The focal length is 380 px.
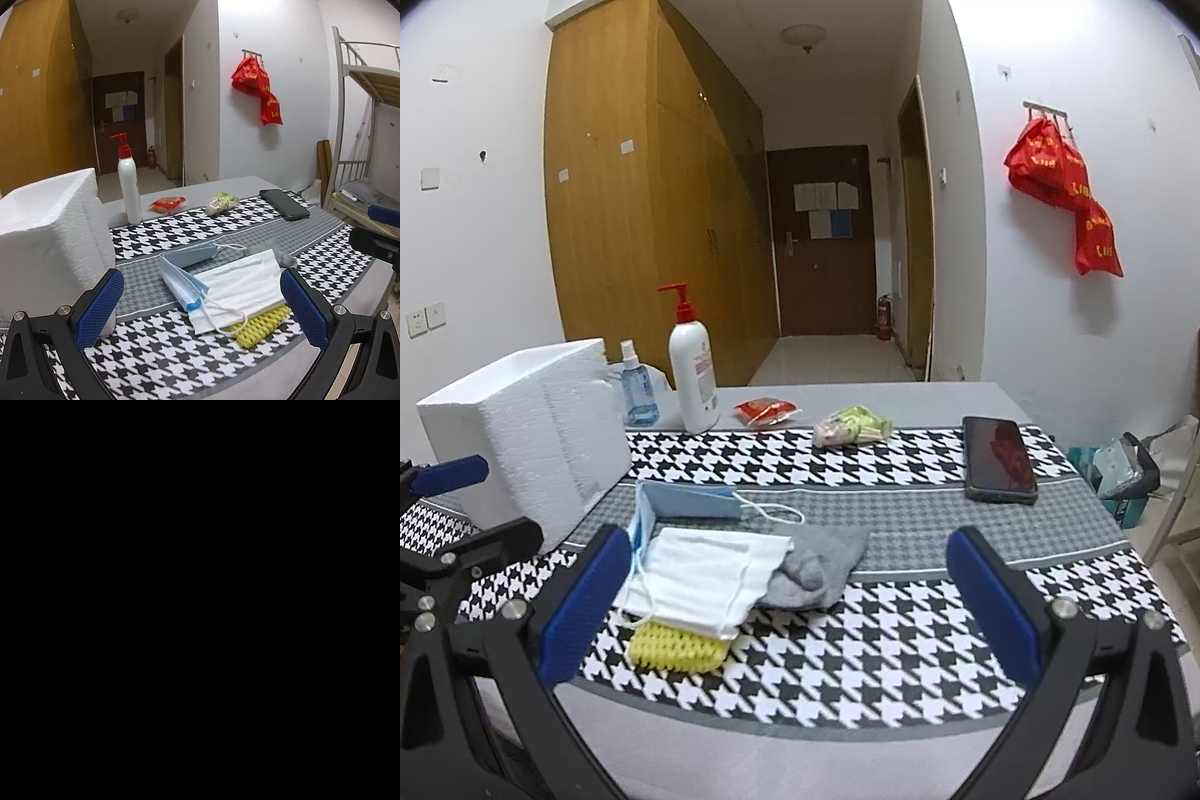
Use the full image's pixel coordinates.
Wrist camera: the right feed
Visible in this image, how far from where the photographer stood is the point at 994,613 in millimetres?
72

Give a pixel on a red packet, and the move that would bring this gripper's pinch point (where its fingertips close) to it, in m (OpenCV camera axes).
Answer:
(765, 410), offset (-0.042, -0.029, 0.365)

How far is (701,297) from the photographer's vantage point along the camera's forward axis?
1.92m

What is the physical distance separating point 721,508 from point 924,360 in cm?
274.5

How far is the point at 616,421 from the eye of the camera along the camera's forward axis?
15.27 inches

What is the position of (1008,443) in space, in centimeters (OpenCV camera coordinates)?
(24.5, 4.8, 39.2)

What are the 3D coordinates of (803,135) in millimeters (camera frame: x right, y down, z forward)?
(64, -2742, 3198)

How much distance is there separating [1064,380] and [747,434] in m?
1.41

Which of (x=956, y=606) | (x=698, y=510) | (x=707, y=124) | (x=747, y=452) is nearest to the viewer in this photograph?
(x=956, y=606)

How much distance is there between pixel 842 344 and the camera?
363.1 centimetres

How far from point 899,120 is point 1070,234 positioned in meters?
1.85

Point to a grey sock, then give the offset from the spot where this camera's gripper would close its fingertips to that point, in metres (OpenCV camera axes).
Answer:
[819,566], offset (0.016, 0.063, 0.097)

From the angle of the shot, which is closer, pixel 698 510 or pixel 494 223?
pixel 698 510

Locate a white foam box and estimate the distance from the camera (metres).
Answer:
[536, 430], 0.271 metres

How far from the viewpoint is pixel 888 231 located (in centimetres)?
351.7

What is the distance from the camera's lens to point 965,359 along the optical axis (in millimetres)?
1532

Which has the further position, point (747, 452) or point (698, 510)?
point (747, 452)

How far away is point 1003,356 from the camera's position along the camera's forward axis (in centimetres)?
128.1

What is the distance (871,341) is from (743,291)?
61.39 inches

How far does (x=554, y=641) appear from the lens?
5.4 centimetres

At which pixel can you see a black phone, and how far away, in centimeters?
[999, 458], 36.5 centimeters

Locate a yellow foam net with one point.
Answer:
(678, 648)

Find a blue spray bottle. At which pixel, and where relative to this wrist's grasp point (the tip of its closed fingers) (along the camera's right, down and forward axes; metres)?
(636,387), offset (-0.235, -0.063, 0.385)
